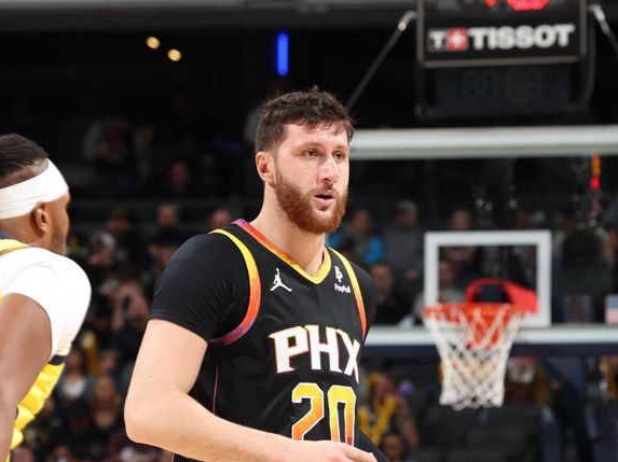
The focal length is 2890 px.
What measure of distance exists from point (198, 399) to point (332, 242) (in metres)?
11.5

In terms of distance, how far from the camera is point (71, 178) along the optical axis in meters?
35.4

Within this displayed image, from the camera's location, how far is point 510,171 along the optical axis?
17379 millimetres

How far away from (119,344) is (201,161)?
7.12 m

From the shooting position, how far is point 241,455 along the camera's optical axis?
22.7ft

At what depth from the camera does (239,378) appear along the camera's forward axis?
305 inches

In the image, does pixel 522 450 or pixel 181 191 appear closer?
pixel 522 450

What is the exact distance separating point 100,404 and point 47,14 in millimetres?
6463

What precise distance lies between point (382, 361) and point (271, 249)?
18.4 meters

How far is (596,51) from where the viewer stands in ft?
118

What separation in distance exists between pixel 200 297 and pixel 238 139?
3023 centimetres

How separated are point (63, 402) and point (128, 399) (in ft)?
62.3

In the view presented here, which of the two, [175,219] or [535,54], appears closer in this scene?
[535,54]

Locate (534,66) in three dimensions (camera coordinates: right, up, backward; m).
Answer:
(1.27, 0.93, -16.30)

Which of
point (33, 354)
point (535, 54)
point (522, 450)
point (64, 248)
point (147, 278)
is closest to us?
point (33, 354)

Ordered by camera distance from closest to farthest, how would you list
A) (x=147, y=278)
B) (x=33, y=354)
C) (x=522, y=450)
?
(x=33, y=354)
(x=522, y=450)
(x=147, y=278)

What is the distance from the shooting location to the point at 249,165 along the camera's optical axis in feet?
111

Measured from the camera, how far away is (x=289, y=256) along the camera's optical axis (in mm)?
8093

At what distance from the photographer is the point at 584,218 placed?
17.3 meters

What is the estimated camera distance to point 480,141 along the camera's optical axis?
665 inches

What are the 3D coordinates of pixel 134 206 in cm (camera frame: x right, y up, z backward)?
(-201, 29, -3328)

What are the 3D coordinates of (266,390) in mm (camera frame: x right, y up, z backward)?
(-113, -428, -7749)

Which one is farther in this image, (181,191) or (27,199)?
(181,191)
